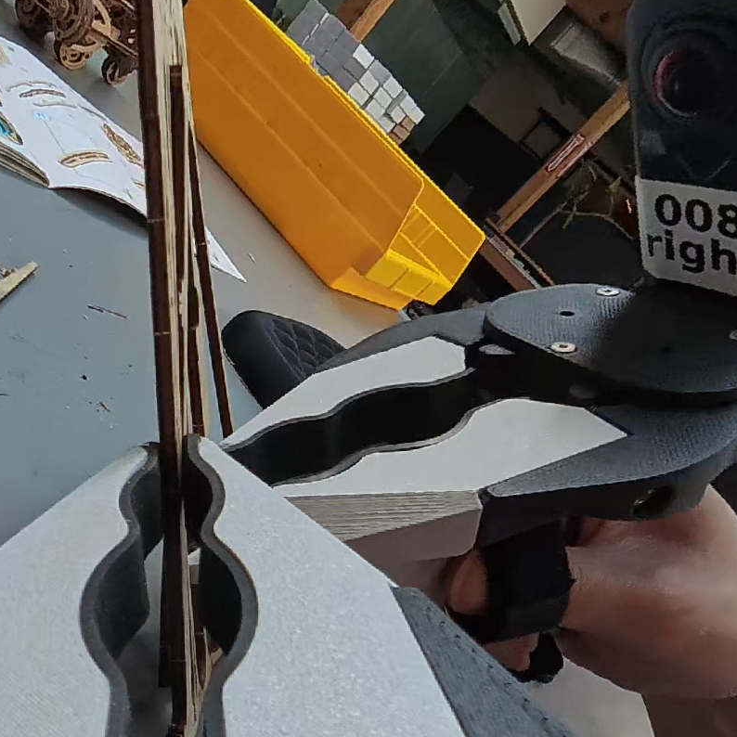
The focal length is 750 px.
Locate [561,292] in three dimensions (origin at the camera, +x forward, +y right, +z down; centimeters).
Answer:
(25.0, 5.2, -1.8)

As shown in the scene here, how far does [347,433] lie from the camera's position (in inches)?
7.77

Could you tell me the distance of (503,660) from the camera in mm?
216

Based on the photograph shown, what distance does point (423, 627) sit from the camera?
8.9cm

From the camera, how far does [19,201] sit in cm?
30.3

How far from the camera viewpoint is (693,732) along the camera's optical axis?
299 millimetres

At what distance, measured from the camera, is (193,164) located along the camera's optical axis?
19.0 cm

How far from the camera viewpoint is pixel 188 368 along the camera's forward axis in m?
0.157

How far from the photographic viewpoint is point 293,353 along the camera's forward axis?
1.208 ft

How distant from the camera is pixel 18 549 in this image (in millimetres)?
92

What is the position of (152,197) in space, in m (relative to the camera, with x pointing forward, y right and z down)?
(0.120, -0.035, -0.026)
